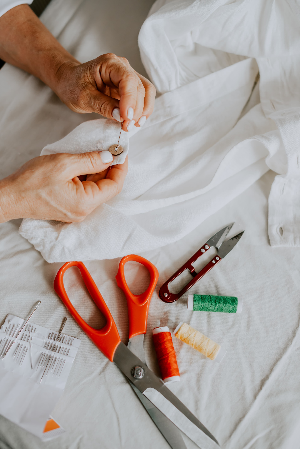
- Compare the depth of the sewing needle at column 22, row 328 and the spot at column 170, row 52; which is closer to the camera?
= sewing needle at column 22, row 328
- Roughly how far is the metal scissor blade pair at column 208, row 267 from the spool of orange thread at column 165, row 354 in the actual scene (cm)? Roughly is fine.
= 9
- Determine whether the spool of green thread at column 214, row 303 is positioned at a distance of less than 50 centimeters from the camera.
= Yes
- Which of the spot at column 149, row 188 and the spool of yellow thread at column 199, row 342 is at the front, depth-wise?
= spool of yellow thread at column 199, row 342
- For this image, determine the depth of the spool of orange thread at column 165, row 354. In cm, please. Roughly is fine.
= 29
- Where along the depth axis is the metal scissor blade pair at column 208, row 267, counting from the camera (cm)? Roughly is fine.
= 32
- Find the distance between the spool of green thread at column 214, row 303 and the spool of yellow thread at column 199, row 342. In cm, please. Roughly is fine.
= 4
